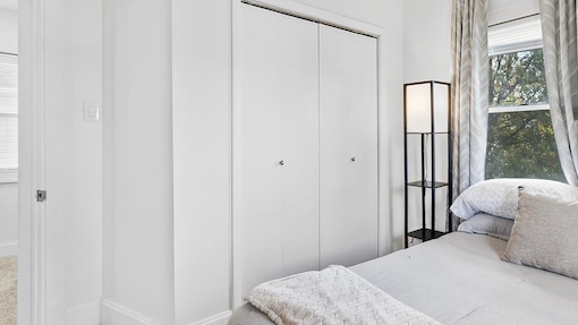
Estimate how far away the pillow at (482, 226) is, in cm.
243.9
